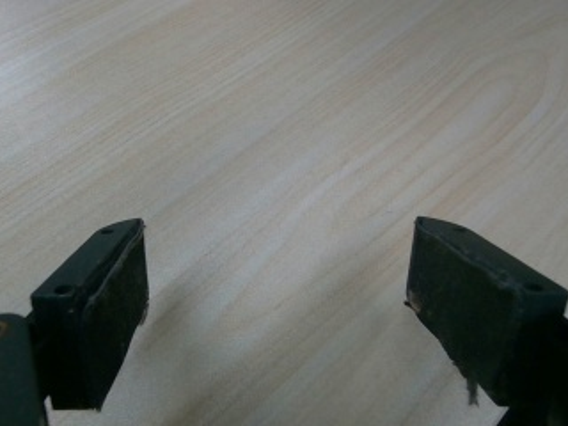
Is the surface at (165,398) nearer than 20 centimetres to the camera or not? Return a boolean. true
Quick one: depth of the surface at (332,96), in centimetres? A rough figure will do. 16 centimetres
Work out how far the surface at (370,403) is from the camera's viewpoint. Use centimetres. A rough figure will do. 11 centimetres
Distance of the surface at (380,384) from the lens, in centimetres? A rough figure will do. 11 centimetres
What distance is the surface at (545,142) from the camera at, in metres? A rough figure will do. 0.15 metres
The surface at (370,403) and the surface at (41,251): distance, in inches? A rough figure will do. 4 inches
